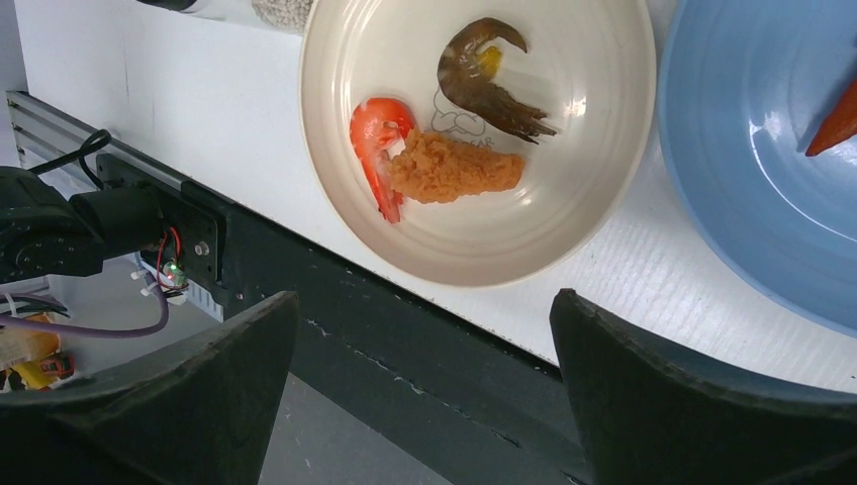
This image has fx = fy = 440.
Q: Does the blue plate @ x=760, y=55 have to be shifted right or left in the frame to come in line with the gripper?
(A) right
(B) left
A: B
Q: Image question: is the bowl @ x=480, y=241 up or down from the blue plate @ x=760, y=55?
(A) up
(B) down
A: B
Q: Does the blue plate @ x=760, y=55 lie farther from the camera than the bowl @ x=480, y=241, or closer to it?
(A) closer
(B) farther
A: A
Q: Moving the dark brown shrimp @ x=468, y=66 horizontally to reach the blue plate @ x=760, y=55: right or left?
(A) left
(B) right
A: B
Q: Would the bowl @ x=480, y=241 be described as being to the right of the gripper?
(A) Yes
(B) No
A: A
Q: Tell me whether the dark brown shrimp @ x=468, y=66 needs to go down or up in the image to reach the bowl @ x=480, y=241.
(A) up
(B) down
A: B
